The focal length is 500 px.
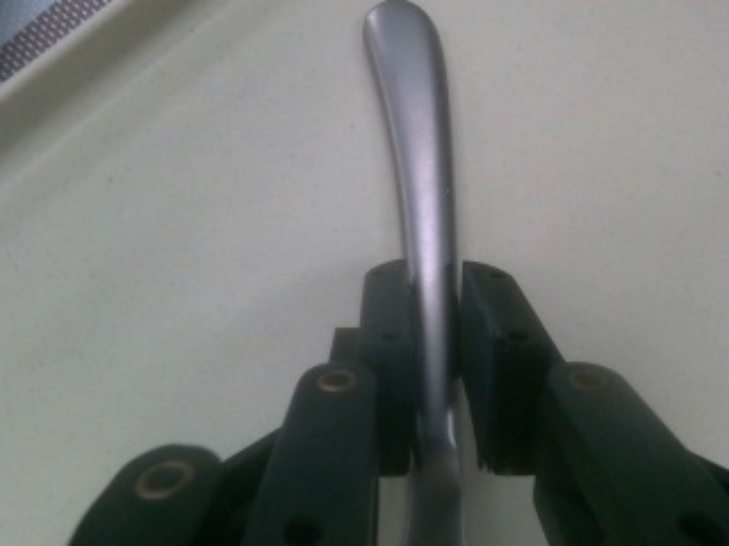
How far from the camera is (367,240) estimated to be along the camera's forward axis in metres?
0.119

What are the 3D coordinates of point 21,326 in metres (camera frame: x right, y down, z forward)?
(-0.077, 0.012, 0.114)

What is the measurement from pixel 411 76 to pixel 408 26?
13 mm

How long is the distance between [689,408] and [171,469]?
114 millimetres

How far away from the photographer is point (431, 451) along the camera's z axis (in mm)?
90

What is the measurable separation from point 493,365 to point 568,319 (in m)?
0.053

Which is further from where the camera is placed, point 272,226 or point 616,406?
point 272,226

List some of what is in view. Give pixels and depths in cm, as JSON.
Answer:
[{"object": "metal utensil handle", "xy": [420, 171], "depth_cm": 10.4}]

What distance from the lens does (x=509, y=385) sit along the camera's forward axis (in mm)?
73

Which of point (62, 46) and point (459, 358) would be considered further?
point (62, 46)

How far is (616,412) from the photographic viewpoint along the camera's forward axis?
62 mm

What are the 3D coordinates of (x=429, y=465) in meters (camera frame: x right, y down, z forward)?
(0.012, 0.035, 0.090)

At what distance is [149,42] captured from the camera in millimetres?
124

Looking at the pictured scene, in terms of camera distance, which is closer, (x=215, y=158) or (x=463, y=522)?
(x=463, y=522)

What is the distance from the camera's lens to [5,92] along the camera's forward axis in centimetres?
11.3

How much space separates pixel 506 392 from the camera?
0.073 metres

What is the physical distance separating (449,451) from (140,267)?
3.16 inches

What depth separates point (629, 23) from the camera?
0.439ft
